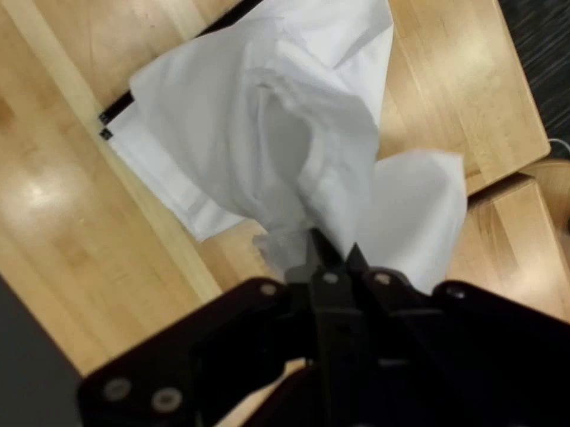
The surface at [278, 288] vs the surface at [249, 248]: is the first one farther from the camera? no
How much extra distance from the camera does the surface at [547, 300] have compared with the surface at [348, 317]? ~44.5 cm
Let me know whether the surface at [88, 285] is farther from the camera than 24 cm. yes
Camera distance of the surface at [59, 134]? ~43.0 cm
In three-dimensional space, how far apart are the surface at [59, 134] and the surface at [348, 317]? ~42.3 cm
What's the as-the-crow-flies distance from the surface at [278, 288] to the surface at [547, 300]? ~53.7 cm
